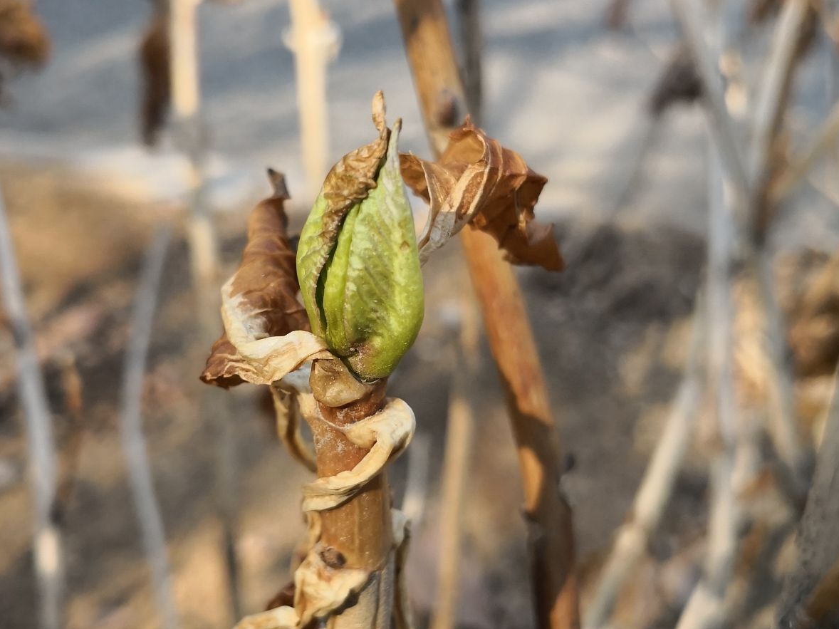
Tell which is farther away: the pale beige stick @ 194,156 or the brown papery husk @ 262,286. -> the pale beige stick
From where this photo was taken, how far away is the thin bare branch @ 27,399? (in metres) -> I'd estimate 0.337 m.
